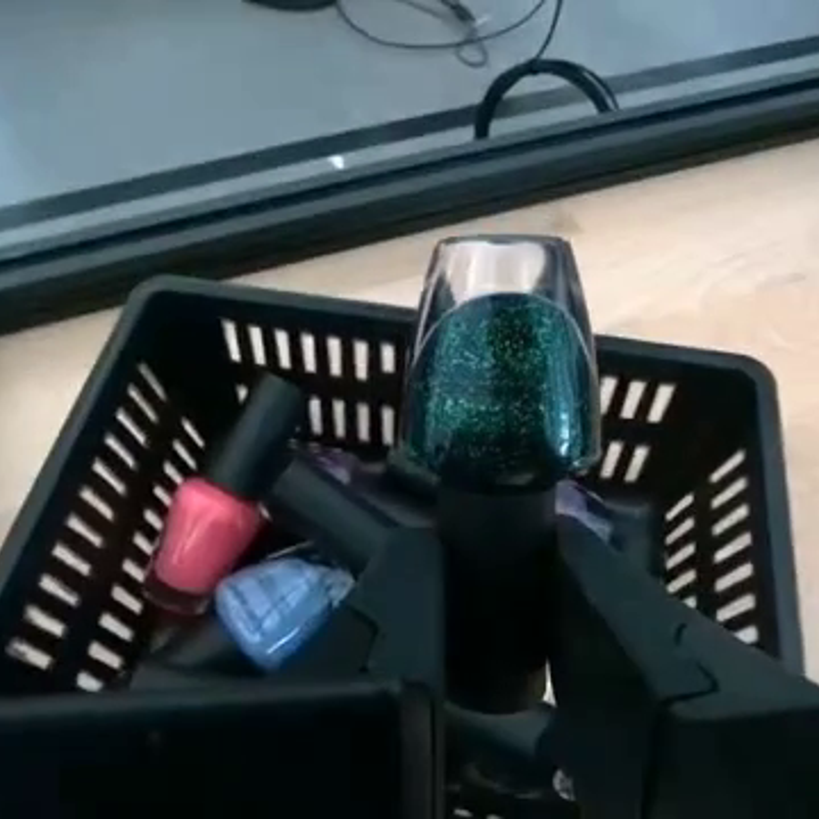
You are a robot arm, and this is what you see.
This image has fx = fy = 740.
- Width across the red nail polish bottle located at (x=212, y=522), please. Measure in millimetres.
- 18 mm
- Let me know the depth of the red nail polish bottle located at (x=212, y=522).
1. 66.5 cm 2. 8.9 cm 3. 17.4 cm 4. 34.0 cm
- 3.
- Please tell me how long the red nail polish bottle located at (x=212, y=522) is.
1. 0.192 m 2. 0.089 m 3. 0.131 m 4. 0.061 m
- 4.
